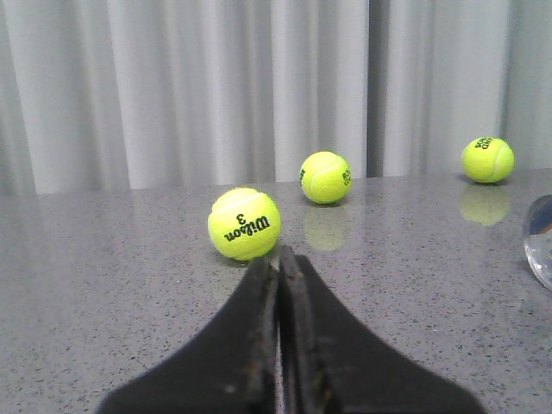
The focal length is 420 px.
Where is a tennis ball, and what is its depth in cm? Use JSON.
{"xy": [244, 224], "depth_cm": 37.2}
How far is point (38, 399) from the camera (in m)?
0.241
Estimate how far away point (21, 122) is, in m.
0.640
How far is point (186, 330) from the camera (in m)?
0.298
